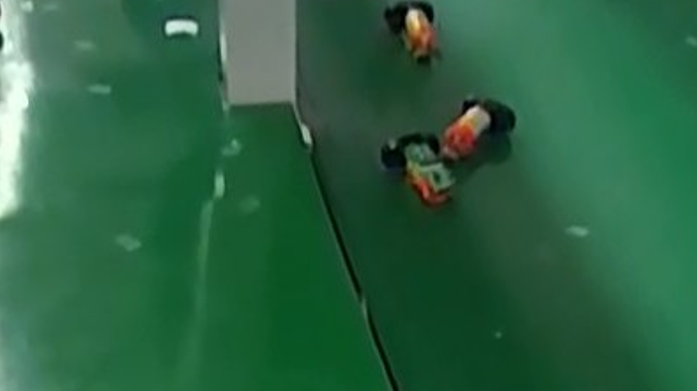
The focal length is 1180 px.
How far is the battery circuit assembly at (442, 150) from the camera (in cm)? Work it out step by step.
Endpoints: (505, 103), (417, 195)
Physical span ≈ 7.3 cm
Apparent span = √((505 − 417)² + (195 − 103)²) = 127 px
Depth = focal length × physical span / apparent span = 1180 × 7.3 / 127 = 67.8 cm
